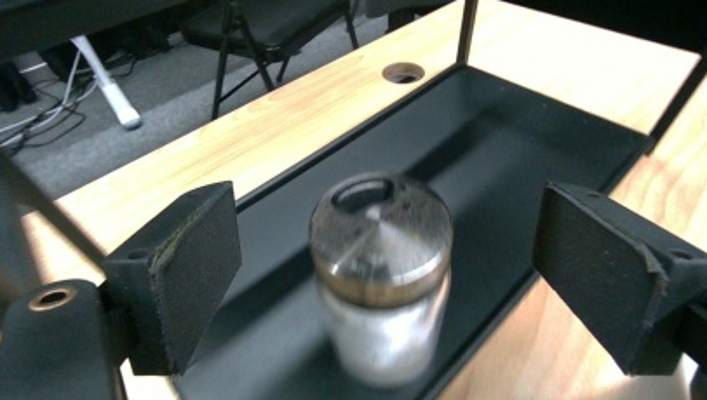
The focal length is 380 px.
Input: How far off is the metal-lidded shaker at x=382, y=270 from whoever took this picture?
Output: 5.3 inches.
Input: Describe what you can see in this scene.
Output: A small clear or whitish container with a shiny metal lid stands on a black surface between two dark gripper jaws. Around it is a pale wooden tabletop with a round hole in it. Beyond the table there is a grey floor with a dark folding chair and some loose cables.
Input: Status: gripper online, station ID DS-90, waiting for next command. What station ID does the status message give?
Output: The station ID is DS-90.
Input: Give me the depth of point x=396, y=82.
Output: 17.7 inches.
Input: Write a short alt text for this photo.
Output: A metal-topped container stands between two black gripper jaws above a pale wooden table.
